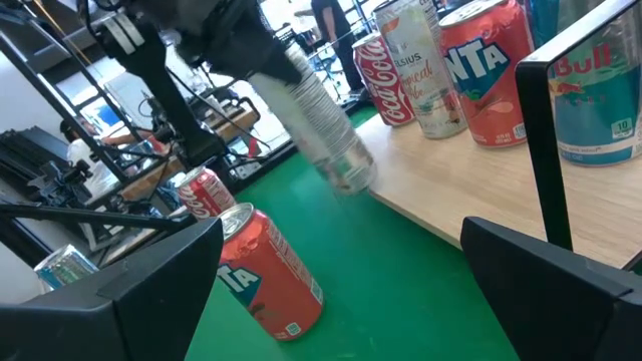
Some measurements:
- Getting the blue Red Bull can at 594,84 to the red Coca-Cola can at 373,60 means moving it which way on screen, right or left?
(A) left
(B) right
- A
- Which way in the image, up or down, should the robot move the white can at 399,15 to put it at the blue Red Bull can at 594,84?
(A) down
(B) up
- A
- Which side should the gripper move toward to increase its distance from the white can at 399,15?
(A) right
(B) left
- B
- If the robot picked up the red Coca-Cola can at 373,60 and set it down at the blue Red Bull can at 594,84, would the object move farther from the camera or closer to the camera?
(A) closer
(B) farther
- A
- To be at the white can at 399,15, must the blue Red Bull can at 594,84 go farther from the camera or closer to it?
(A) closer
(B) farther
- B
- Which vertical direction in image space increases the gripper's clearance from the red Coca-Cola can at 373,60?
(A) up
(B) down
- B
